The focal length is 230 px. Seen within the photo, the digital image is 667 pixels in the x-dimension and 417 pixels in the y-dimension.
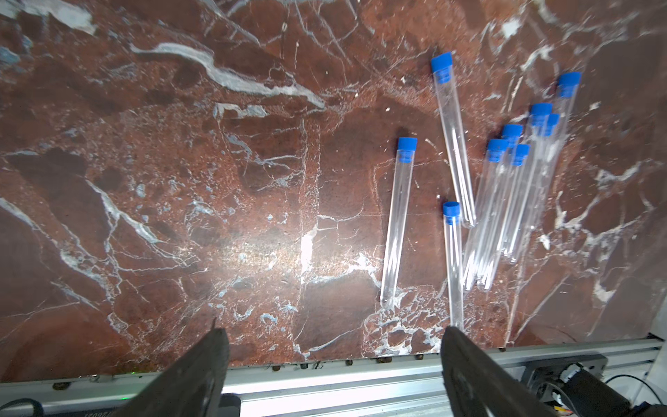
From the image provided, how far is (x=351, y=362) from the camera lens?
256mm

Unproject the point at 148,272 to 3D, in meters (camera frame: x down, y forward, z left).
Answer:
(0.046, 0.177, 0.139)

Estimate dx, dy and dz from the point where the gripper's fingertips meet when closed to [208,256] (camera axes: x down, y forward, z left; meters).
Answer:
(-0.014, 0.091, 0.099)

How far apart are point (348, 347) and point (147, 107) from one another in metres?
0.262

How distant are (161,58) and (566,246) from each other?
1.582ft

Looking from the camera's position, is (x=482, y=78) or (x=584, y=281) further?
(x=584, y=281)

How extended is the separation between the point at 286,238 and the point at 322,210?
0.125ft

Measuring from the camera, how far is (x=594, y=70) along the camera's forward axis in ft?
0.850

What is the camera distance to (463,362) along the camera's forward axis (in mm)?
76

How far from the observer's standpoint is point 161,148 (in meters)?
0.161

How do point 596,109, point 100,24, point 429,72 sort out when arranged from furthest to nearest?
point 596,109
point 429,72
point 100,24

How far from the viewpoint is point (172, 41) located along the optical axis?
14.9 centimetres

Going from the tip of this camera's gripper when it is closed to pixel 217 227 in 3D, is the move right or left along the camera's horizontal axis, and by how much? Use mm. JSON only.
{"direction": "left", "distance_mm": 90}

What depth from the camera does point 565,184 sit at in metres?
0.289

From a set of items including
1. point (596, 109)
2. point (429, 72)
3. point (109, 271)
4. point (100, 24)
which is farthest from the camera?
point (596, 109)

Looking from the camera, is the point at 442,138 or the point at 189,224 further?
the point at 442,138

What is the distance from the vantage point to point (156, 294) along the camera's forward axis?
0.597ft

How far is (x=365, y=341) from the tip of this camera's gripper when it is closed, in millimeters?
184

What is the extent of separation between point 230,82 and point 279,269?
0.465 feet

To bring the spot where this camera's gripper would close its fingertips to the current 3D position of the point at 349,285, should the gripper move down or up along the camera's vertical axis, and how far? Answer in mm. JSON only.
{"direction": "down", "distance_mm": 21}

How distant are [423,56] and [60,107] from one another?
25.7cm

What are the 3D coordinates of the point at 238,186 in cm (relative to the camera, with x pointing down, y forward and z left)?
(-1.5, 18.0, 7.2)

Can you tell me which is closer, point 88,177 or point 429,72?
point 88,177

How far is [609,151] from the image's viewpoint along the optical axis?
299 mm

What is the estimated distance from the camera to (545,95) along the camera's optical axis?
0.247 m

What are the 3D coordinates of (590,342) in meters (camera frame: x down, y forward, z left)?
(0.218, 0.401, -0.443)

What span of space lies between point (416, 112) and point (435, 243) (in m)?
0.127
